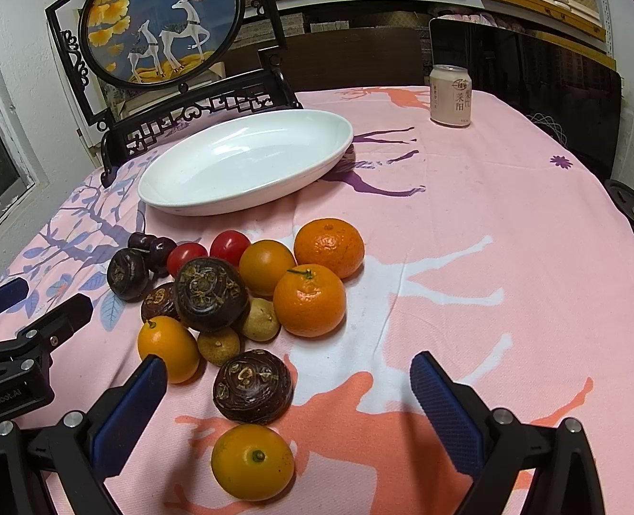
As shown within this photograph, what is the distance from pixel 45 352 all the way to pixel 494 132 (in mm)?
515

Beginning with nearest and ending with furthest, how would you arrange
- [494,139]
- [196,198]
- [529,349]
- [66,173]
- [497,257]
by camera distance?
[529,349]
[497,257]
[196,198]
[494,139]
[66,173]

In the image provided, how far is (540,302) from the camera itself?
0.15 metres

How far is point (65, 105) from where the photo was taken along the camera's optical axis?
85.4cm

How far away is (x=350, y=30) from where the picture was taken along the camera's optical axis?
882 mm

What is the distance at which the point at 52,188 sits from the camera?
35.11 inches

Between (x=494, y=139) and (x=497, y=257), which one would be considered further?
(x=494, y=139)

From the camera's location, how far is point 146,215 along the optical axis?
29.6 cm

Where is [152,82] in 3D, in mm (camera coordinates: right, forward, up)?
(-287, 399, 324)

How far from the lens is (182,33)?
1.187 ft

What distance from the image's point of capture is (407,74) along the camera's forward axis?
3.116 ft

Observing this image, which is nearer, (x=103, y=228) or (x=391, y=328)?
(x=391, y=328)

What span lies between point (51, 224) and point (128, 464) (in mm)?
477

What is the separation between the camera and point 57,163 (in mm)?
896

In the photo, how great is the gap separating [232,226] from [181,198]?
0.10m

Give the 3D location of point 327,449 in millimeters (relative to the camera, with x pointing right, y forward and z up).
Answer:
(7, 116, -89)

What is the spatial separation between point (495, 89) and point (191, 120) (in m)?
2.51
